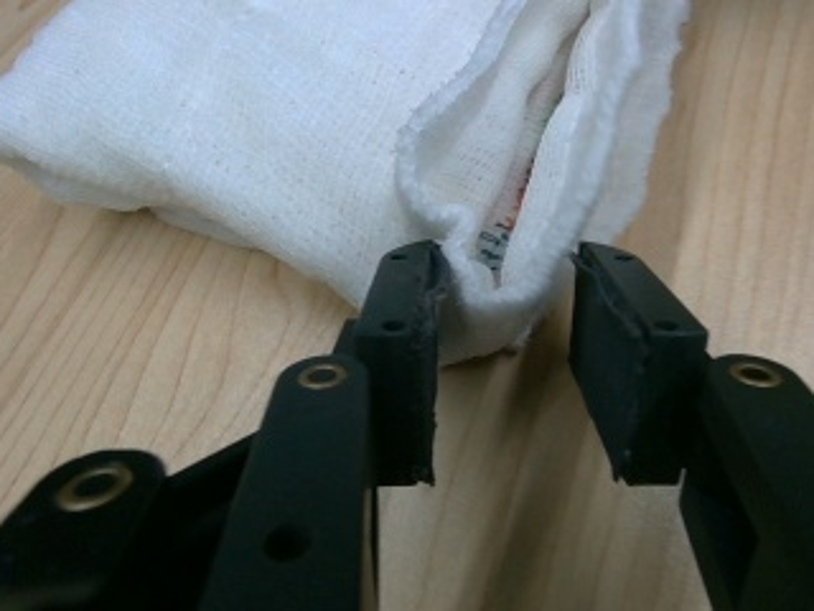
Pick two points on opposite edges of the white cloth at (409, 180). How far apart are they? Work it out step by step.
Actual size ≈ 13.8 cm
Opposite edges: (34, 180), (644, 180)
Apparent size = 644 - 34 = 610 px
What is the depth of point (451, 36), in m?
0.118
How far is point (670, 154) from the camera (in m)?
0.129
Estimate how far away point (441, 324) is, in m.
0.098
